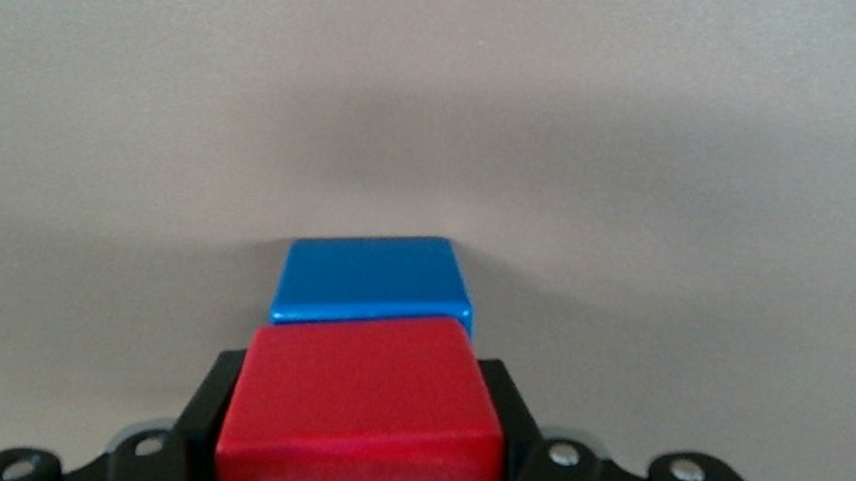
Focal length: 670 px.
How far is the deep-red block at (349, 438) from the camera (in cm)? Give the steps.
True size ≈ 5.1 cm
Endpoints: (219, 438), (502, 438)
Size in pixels = 502 − 219 = 283 px
Depth = focal length × true size ÷ size in pixels = 670 × 5.1 ÷ 283 = 12.1 cm
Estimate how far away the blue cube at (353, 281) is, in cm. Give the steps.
True size ≈ 4.9 cm
Endpoints: (281, 276), (467, 289)
Size in pixels = √((467 − 281)² + (289 − 276)²) = 186 px
Depth = focal length × true size ÷ size in pixels = 670 × 4.9 ÷ 186 = 17.7 cm
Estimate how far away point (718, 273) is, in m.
0.215
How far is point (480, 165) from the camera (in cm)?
20.1
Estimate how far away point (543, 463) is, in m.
0.110
